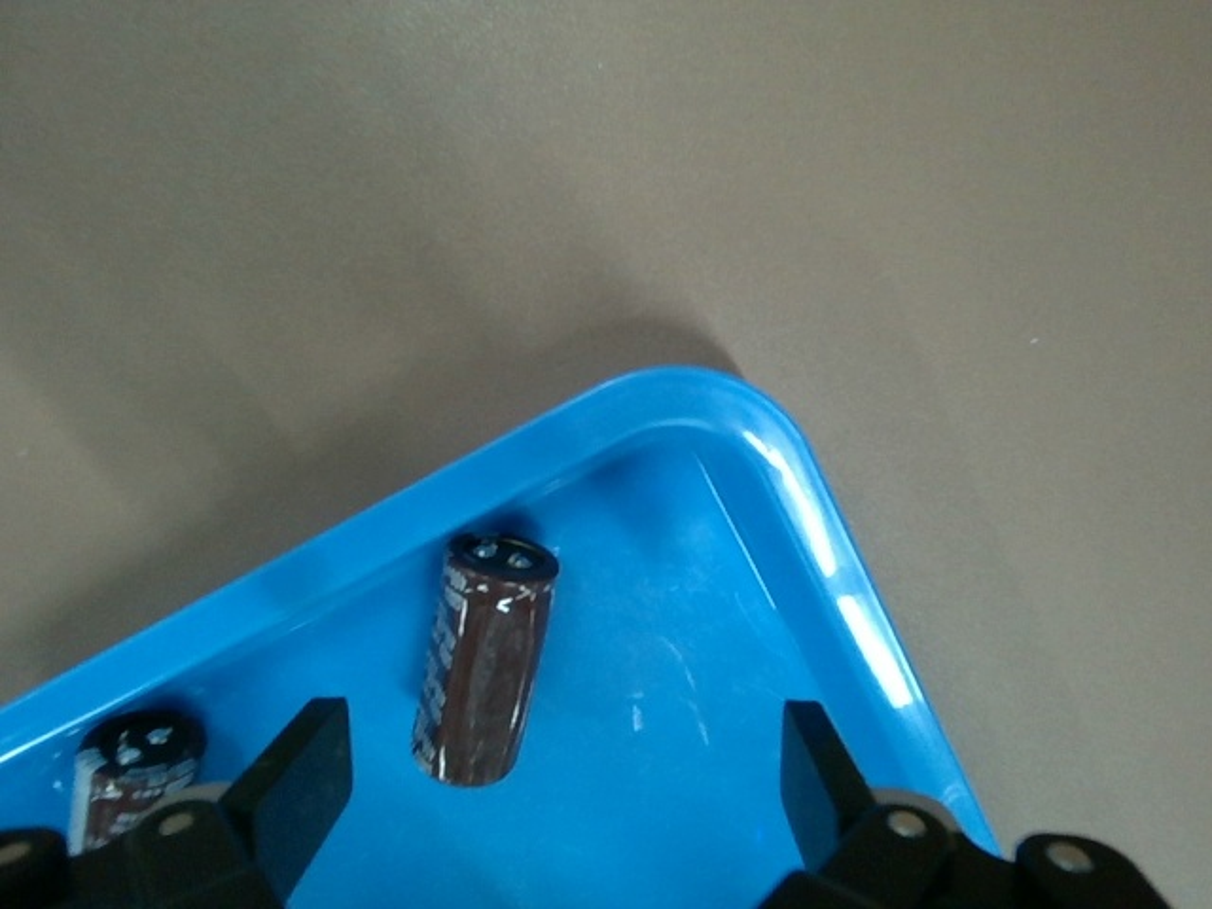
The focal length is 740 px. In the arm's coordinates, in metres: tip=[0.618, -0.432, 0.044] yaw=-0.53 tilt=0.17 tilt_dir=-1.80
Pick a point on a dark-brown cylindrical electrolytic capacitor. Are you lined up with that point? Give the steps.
Dark-brown cylindrical electrolytic capacitor: at (499, 578)
Where the gripper would land: (567, 636)
Error right in the picture: about -0.015 m
Error up in the picture: about 0.031 m
Picture right, in the arm's axes = (cos(yaw), sin(yaw)) = (cos(-0.53), sin(-0.53)) = (0.863, -0.506)
Picture up, in the arm's axes = (-sin(yaw), cos(yaw)) = (0.506, 0.863)
Move = error right * picture right + error up * picture up = -0.015 * (0.863, -0.506) + 0.031 * (0.506, 0.863) = (0.003, 0.034) m
New position = tip + move = (0.618, -0.432) + (0.003, 0.034) = (0.621, -0.398) m
Length of the move = sqrt(0.003^2 + 0.034^2) = 0.034 m
Lined up (within 0.02 m)? 0.034 >= 0.02, so no
